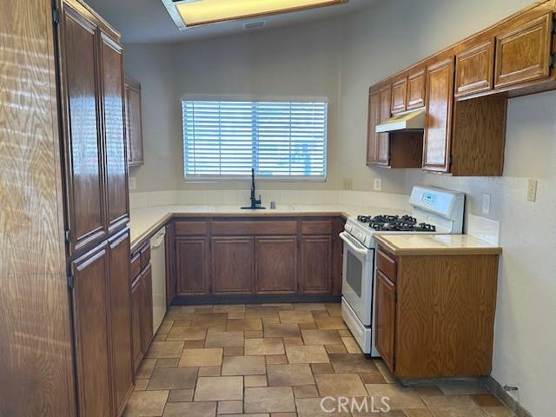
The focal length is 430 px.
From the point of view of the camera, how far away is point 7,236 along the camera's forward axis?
158 cm

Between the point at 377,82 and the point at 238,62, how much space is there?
4.71 ft

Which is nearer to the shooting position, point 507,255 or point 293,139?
point 507,255

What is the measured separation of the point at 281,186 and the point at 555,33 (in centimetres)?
317

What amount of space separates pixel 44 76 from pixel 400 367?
2.43 m

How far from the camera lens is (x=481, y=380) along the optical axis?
9.00ft

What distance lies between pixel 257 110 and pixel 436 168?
230 centimetres

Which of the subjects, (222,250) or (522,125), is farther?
(222,250)

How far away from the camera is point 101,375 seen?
195 cm

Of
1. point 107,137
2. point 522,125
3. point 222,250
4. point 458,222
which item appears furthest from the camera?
point 222,250

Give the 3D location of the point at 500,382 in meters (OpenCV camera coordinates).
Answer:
(1.34, 1.05, 2.59)

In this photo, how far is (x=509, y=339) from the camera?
2.50m

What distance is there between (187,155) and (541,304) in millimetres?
3499

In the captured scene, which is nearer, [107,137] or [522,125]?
[107,137]

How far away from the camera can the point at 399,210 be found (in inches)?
161

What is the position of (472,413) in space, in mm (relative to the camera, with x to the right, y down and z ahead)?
(1102, 1166, 2441)

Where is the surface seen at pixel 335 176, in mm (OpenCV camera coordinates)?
(631, -347, 4703)

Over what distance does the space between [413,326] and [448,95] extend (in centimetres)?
144

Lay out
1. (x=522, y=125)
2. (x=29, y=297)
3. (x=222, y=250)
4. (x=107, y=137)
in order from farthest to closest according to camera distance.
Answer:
(x=222, y=250) > (x=522, y=125) > (x=107, y=137) > (x=29, y=297)

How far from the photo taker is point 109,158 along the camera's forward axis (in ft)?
6.63

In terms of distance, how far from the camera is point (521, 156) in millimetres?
2383

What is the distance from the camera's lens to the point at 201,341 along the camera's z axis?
3.38 m

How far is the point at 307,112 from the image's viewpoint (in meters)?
4.63
